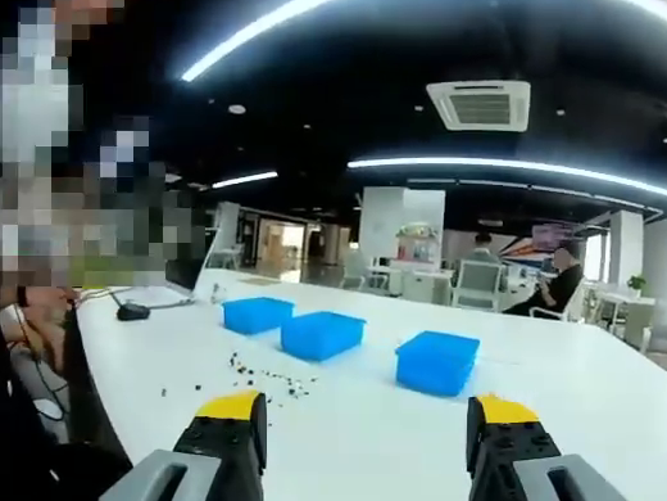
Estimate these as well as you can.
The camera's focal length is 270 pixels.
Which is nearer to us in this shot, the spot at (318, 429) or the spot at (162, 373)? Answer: From the camera's viewpoint, the closer of the spot at (318, 429) and the spot at (162, 373) is the spot at (318, 429).
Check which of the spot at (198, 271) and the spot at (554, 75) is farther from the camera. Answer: Given the spot at (198, 271) and the spot at (554, 75), the farther one from the lens is the spot at (554, 75).
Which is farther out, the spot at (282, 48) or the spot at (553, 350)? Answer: Of the spot at (282, 48) and the spot at (553, 350), the one with the larger depth is the spot at (282, 48).
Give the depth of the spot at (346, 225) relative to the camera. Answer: The camera sees the spot at (346, 225) at a depth of 473 cm.
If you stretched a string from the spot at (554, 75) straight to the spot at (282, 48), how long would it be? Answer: distance from the spot at (554, 75) to the spot at (282, 48) is roughly 229 cm
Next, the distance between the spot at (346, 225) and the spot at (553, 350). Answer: The spot at (346, 225) and the spot at (553, 350) sit about 430 cm from each other.
